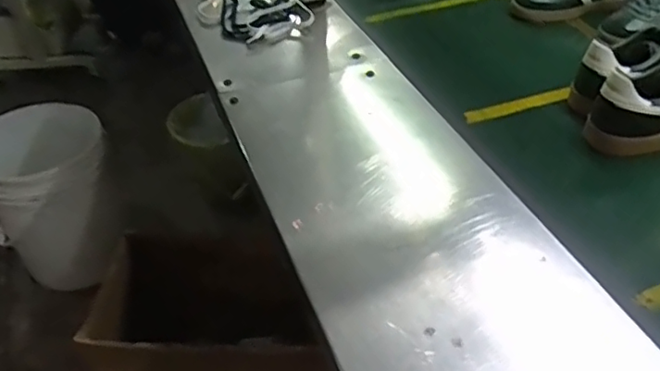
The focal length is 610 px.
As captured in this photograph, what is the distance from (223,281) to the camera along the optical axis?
4.341ft

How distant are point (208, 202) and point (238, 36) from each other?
2.490 ft

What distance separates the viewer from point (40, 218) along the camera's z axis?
1356 mm

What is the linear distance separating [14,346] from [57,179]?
0.391 metres

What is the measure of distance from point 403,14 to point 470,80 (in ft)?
0.611

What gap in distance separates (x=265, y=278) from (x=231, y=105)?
1.948ft

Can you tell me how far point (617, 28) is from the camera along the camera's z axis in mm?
979

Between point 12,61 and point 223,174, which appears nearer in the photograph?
point 223,174

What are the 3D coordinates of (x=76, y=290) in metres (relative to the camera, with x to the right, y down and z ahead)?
(-0.597, 0.249, 1.451)

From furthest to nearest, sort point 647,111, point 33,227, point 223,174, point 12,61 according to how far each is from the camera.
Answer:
point 12,61, point 223,174, point 33,227, point 647,111

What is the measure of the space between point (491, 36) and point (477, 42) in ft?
0.092

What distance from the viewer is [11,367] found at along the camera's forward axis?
1.342 meters

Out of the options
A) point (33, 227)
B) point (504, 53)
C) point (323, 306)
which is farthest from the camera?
point (33, 227)

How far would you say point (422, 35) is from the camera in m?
1.178

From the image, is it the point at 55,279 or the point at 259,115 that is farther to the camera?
the point at 55,279

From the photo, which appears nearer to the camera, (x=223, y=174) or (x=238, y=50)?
(x=238, y=50)

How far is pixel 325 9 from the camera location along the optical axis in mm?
1056

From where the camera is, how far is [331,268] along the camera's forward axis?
0.626 m

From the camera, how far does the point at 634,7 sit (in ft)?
3.233

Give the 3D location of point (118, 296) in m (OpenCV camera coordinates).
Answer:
(-0.428, 0.225, 1.247)

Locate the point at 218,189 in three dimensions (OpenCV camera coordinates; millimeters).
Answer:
(-299, 10, 1653)

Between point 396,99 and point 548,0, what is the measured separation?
42.3 centimetres

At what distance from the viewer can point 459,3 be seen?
115.7 centimetres
